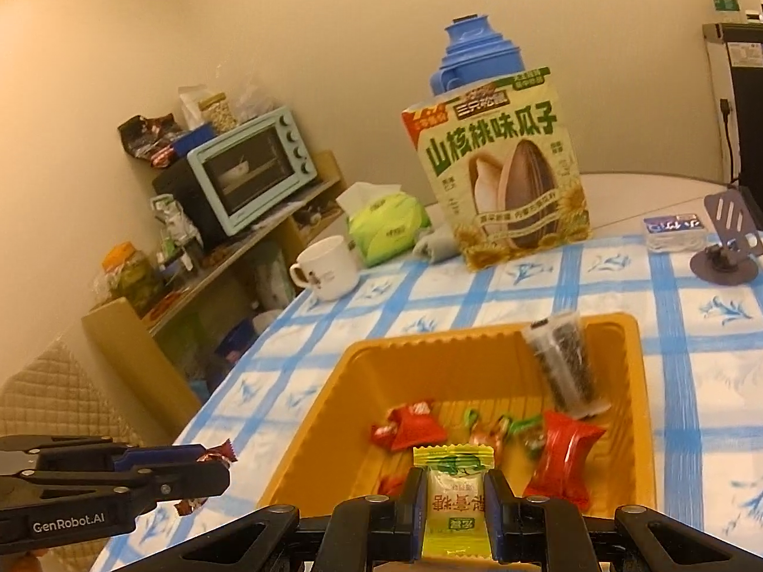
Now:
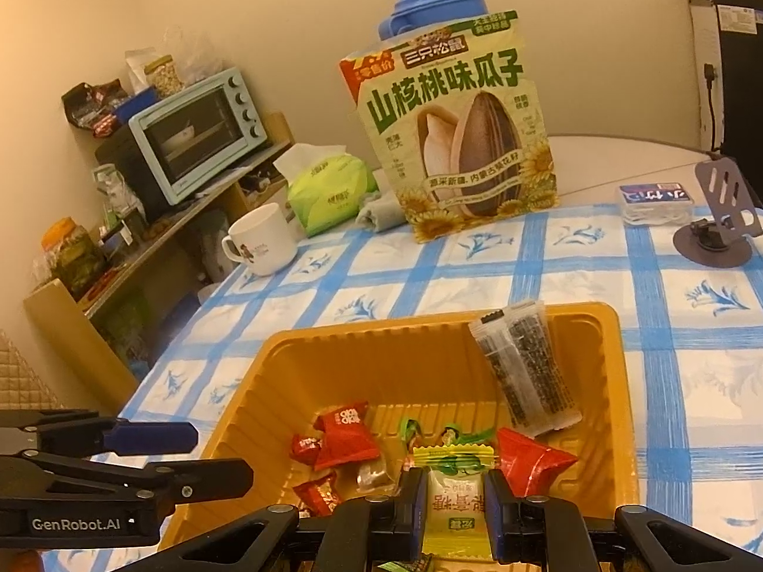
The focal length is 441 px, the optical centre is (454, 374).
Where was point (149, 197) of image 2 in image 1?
[206, 227]
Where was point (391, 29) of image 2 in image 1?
[441, 82]
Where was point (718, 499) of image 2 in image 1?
[724, 467]
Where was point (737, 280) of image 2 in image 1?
[744, 294]
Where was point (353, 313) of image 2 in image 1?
[417, 330]
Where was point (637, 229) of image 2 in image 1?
[659, 256]
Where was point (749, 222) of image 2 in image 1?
[753, 244]
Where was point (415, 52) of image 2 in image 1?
[465, 105]
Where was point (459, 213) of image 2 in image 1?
[505, 245]
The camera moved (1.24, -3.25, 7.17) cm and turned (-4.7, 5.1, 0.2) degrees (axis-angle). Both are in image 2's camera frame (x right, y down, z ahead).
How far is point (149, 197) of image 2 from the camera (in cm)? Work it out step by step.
Match in image 1: (206, 227)
Lens distortion: too large to triangulate
Depth ≈ 93.3 cm
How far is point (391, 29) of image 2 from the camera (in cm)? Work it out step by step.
Match in image 1: (441, 82)
Lens distortion: too large to triangulate
Depth ≈ 40.3 cm
